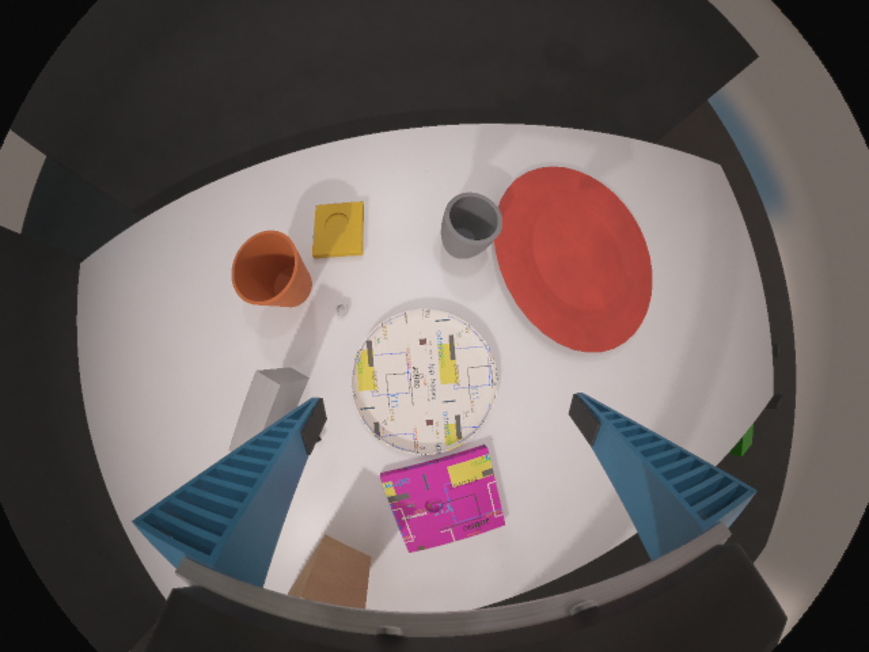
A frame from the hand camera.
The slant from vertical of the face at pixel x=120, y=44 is 0°.
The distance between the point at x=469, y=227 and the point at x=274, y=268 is 218 mm.
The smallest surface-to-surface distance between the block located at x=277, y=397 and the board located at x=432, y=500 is 111 mm.
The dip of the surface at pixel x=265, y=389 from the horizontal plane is 0°.
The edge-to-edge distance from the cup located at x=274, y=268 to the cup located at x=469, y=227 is 133 mm.
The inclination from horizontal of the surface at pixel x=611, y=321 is 13°.
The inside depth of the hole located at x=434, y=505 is 7 mm.
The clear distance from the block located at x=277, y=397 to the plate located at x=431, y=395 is 47 mm.
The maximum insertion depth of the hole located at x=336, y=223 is 4 mm.
